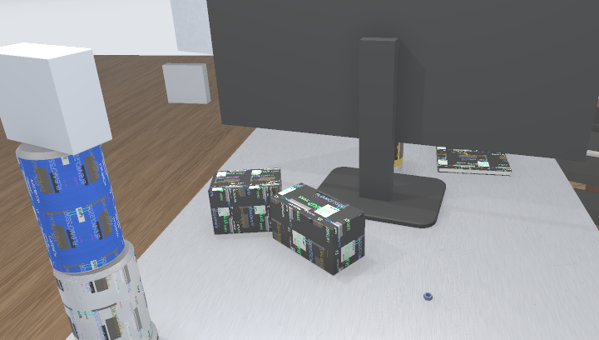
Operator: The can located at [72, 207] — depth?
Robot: Around 411 mm.
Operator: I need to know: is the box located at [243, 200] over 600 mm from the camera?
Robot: Yes.
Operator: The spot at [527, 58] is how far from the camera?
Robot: Around 655 mm.
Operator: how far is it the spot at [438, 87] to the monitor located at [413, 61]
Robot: Around 56 mm.
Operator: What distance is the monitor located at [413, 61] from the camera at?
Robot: Around 718 mm.
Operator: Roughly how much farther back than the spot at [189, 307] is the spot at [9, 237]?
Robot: Around 1485 mm.
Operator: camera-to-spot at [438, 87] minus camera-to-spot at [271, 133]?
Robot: Around -439 mm.
